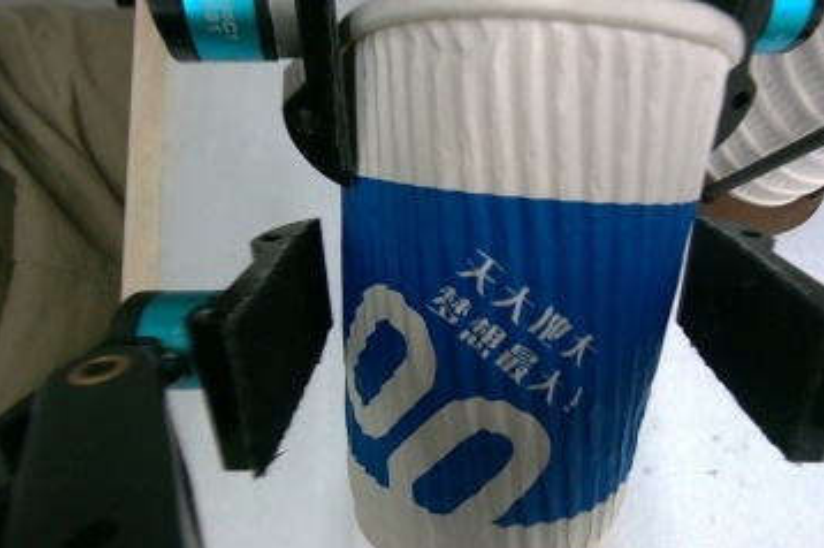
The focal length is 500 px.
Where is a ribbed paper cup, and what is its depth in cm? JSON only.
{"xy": [537, 104], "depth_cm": 5.7}
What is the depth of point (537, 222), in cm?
6.2
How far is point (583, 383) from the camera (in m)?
0.07
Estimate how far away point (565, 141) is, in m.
0.06
